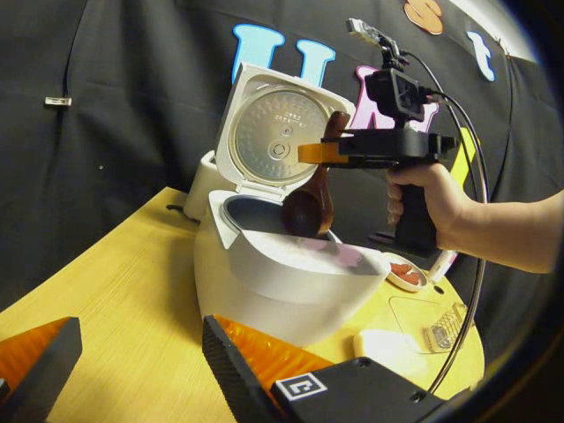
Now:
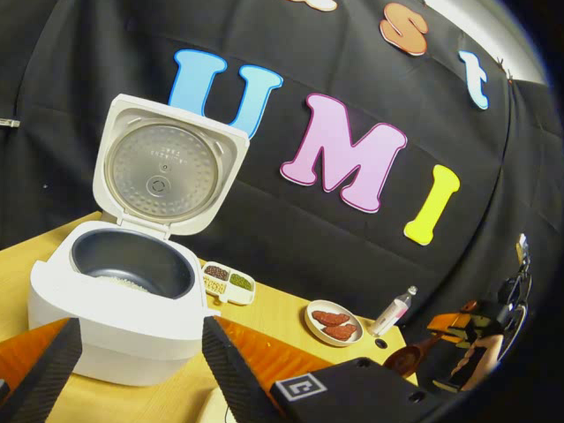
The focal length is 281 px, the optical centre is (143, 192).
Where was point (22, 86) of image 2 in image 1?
[70, 63]
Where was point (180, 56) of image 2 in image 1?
[239, 30]
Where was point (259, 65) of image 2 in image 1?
[313, 40]
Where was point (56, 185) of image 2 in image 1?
[114, 165]
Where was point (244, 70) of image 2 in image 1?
[300, 44]
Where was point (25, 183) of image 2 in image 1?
[82, 166]
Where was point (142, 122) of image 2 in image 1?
[268, 88]
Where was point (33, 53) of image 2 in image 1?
[79, 29]
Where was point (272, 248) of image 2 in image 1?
[339, 209]
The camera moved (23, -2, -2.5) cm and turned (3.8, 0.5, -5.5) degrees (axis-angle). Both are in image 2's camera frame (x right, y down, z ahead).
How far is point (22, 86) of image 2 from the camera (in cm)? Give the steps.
Same point in image 1: (70, 63)
Lens distortion: too large to triangulate
Depth by eye ≈ 86.9 cm
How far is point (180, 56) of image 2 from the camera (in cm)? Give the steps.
Same point in image 1: (239, 30)
Lens distortion: too large to triangulate
Depth by eye ≈ 76.3 cm
